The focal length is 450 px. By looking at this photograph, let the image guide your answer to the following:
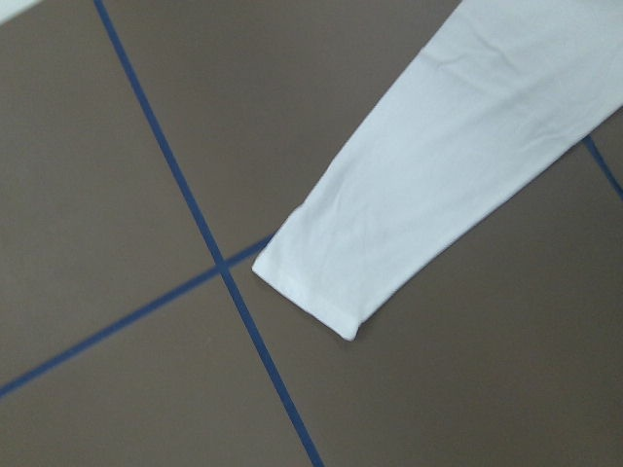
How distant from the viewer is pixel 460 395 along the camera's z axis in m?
0.444

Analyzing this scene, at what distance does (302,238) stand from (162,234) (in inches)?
6.14

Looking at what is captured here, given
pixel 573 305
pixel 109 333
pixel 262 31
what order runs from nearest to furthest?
pixel 573 305 < pixel 109 333 < pixel 262 31

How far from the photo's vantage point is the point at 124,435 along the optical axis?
0.470 m

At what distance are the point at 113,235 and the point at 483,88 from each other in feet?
1.435

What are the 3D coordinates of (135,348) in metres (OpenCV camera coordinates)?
(-0.188, 0.120, 0.483)

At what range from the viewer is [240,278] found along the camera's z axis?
0.484 m

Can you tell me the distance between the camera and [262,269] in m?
0.481

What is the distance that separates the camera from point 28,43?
21.83 inches

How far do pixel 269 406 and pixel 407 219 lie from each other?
239 millimetres

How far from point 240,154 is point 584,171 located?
1.192 ft

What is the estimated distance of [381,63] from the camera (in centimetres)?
50.6

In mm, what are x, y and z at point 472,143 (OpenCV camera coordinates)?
(171, -99, 481)

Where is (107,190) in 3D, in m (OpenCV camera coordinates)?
(-0.232, -0.052, 0.514)

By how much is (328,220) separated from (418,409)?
0.689 feet

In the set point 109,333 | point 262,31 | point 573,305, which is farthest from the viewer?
point 262,31

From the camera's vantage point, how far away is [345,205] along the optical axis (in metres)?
0.485

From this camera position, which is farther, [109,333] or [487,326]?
[109,333]

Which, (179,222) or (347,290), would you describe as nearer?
(347,290)

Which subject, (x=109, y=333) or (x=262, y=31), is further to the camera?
(x=262, y=31)

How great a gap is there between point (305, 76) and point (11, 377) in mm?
465

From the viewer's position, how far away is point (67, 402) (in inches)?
18.96

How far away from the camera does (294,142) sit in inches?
19.75
